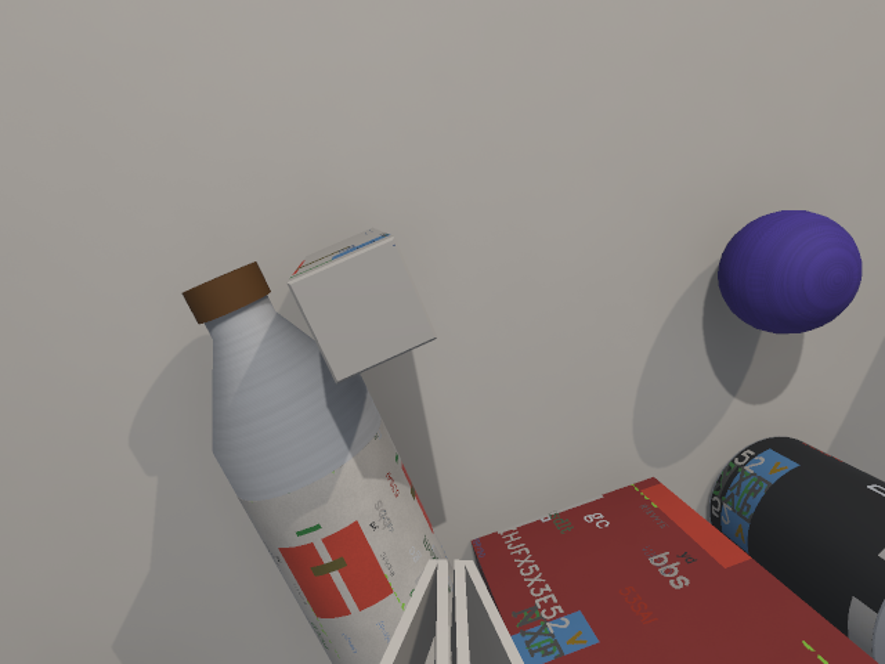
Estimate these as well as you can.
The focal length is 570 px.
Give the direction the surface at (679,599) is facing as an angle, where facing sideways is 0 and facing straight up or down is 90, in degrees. 0
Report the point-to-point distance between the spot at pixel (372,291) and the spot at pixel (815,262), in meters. 0.194
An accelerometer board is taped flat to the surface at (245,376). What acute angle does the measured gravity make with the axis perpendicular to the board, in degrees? 29
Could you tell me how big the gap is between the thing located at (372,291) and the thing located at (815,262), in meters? 0.150
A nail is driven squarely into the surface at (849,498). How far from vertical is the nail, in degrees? 90
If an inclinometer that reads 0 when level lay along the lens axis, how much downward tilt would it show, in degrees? 75
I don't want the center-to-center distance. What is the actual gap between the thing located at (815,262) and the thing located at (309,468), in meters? 0.170
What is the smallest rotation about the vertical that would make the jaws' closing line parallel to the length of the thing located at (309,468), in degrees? 66
